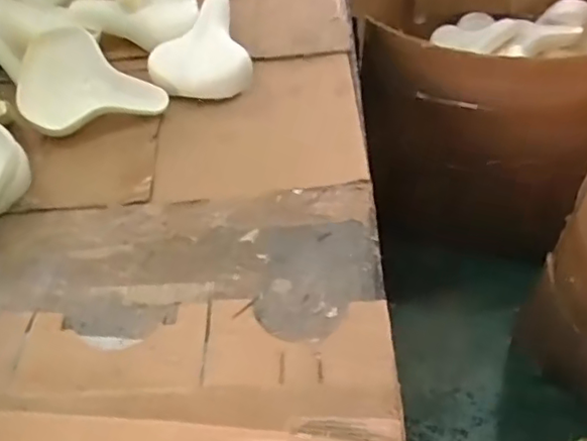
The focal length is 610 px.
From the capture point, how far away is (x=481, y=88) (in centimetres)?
134.2

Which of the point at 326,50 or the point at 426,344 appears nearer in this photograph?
the point at 326,50

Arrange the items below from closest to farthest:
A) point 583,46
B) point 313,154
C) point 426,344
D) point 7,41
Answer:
point 313,154 < point 7,41 < point 426,344 < point 583,46

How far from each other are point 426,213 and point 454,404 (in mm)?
515

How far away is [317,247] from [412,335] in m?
0.83

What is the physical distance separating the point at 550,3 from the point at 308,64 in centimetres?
118.2

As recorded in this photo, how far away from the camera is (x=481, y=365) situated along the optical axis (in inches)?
62.88

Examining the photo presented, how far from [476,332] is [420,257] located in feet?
0.83

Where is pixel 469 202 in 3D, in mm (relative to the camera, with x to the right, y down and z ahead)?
(464, -47, 1624)

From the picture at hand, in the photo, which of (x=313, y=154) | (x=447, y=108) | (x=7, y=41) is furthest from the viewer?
(x=447, y=108)

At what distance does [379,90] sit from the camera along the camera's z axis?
59.07 inches

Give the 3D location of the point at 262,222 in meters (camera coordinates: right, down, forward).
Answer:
(-0.048, 0.003, 0.950)

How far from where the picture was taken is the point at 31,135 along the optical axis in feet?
3.64

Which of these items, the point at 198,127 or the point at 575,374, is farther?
the point at 575,374

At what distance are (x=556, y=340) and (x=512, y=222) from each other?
399 millimetres

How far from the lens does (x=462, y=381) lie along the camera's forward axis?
1.59 meters

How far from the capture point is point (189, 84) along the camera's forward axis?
1.17m

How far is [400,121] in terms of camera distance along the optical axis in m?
1.52

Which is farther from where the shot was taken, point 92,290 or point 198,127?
point 198,127

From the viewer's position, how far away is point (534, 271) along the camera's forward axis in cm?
168.7

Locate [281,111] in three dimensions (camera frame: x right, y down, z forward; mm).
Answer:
(-22, -201, 1140)

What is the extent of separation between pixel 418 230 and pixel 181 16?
0.84 m

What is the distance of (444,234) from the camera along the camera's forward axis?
170.5 centimetres
